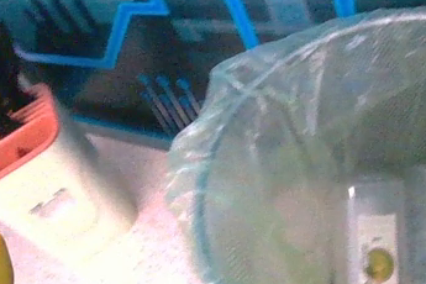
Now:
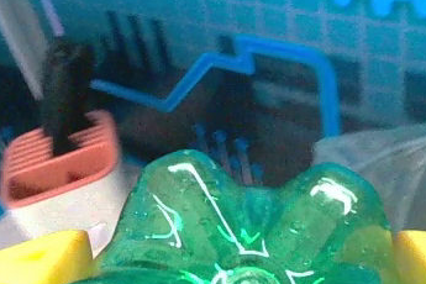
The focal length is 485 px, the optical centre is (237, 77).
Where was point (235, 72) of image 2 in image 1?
[152, 16]
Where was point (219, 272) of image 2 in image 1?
moved
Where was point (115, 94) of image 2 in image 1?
[59, 63]
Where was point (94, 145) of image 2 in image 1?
[37, 117]
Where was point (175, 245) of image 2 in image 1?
moved
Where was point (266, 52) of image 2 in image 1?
out of view
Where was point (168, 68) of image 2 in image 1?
[95, 27]
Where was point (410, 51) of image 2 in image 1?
out of view
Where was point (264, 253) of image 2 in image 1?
moved
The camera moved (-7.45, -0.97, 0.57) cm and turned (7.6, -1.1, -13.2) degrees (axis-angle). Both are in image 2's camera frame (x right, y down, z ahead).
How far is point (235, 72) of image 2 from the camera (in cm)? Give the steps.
In image 1: (152, 16)
Lens distortion: small
Without the rotation = (152, 16) rotated by (-7.6, 1.1, 13.2) degrees = (171, 64)
Parallax in x = 171 − 235 = -64 px
Pixels from centre = 171 − 237 = -66 px
Depth = (focal length × move right − pixels from centre × move ahead) ÷ parallax = (485 × (-7.45) − (-66) × 0.57) ÷ (-64) = (-3613.25 − (-37.62)) ÷ (-64) = -3575.63 ÷ (-64) = 55.9 cm
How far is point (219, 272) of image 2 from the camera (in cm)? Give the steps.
In image 1: it moved, so can't triangulate
Depth ≈ 7.3 cm
